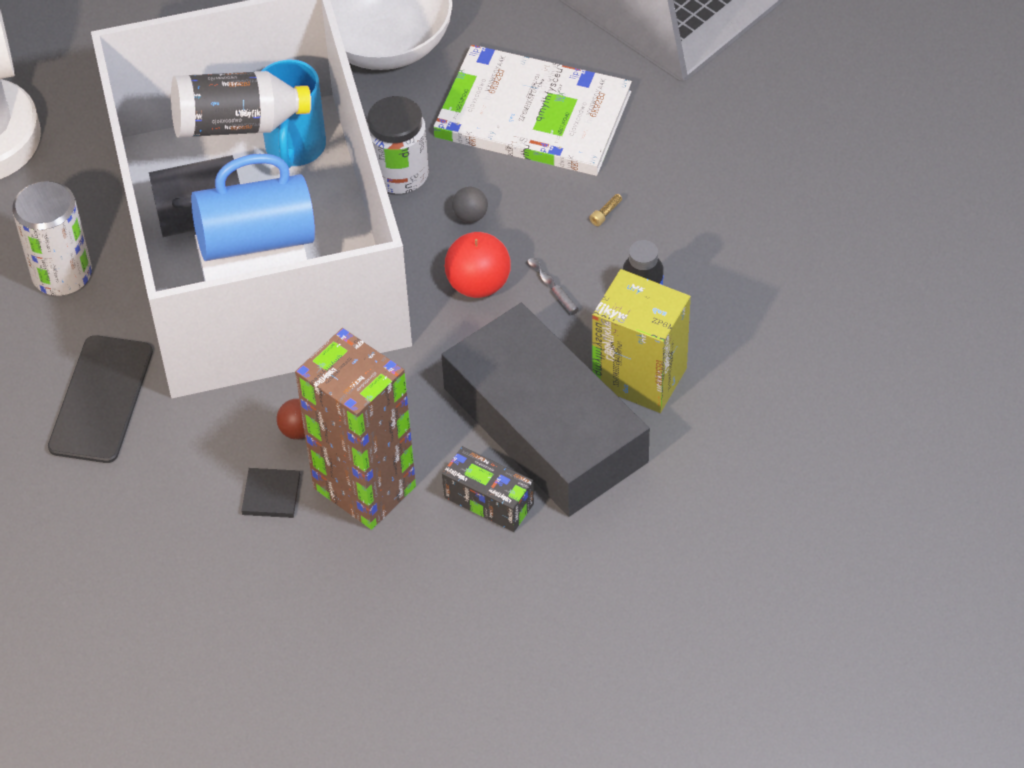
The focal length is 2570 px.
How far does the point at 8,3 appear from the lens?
10.003ft

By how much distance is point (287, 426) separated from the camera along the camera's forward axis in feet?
8.666

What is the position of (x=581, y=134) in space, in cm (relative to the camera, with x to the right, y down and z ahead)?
(7.8, -28.0, 288.3)

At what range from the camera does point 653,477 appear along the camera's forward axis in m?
2.632

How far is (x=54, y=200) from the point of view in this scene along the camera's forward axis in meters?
2.709

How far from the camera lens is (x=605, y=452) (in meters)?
2.575

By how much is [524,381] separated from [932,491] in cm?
43.0

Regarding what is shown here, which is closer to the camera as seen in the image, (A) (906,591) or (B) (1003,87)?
(A) (906,591)

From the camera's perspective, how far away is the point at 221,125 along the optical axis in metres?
2.743

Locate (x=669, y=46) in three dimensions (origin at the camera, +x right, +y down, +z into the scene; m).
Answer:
(0.177, -0.380, 2.896)

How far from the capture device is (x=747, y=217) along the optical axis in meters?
2.830

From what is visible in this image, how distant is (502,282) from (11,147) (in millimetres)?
584

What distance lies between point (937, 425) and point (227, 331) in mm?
740

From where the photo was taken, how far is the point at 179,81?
2730 mm

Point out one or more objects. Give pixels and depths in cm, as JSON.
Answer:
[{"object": "ball", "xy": [469, 204], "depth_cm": 280.4}, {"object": "mug", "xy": [253, 212], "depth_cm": 264.3}]

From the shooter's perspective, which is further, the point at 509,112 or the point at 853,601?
the point at 509,112

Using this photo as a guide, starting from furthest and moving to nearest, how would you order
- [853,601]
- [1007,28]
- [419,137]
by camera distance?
[1007,28]
[419,137]
[853,601]

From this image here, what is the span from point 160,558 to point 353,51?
706 millimetres
